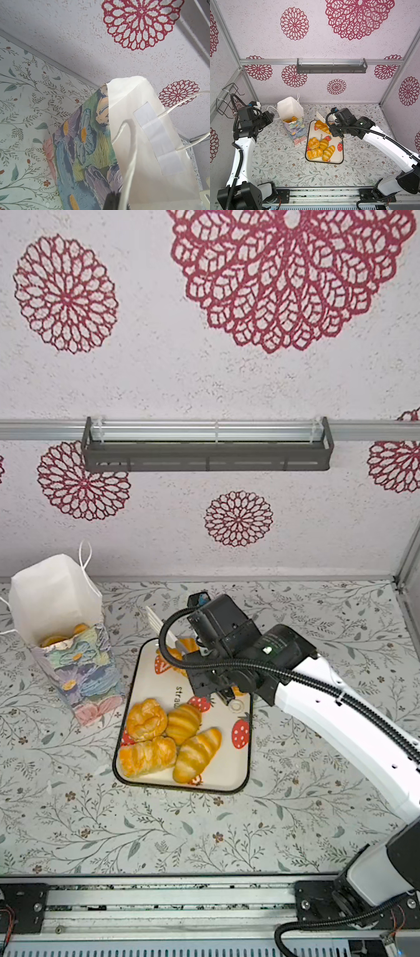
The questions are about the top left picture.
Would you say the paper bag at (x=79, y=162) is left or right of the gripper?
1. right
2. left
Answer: 2
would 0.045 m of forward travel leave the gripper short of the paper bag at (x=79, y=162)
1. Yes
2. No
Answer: 1
